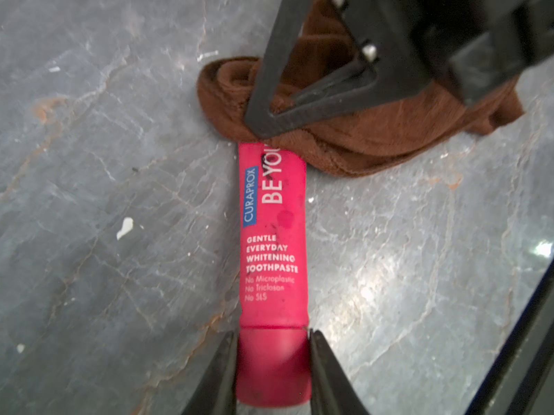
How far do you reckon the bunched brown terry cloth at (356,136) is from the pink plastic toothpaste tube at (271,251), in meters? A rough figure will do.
0.07m
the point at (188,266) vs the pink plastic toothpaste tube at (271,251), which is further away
The point at (188,266)
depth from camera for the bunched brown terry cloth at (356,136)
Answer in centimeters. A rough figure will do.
12cm
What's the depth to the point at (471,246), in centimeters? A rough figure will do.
15cm
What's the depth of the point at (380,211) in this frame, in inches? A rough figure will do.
6in
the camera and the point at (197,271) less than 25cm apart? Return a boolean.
True
